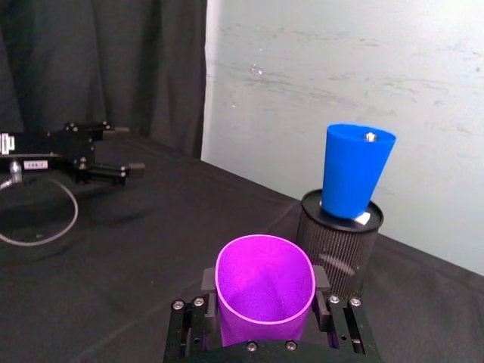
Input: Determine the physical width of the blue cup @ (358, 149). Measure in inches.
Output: Something like 2.0 in.
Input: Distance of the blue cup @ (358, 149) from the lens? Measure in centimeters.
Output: 25.4 cm, roughly.
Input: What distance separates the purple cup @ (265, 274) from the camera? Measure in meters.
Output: I'd say 0.171 m.
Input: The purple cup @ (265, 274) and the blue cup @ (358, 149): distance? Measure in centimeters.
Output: Best guess: 14.5 cm.
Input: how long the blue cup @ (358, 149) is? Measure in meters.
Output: Approximately 0.094 m.
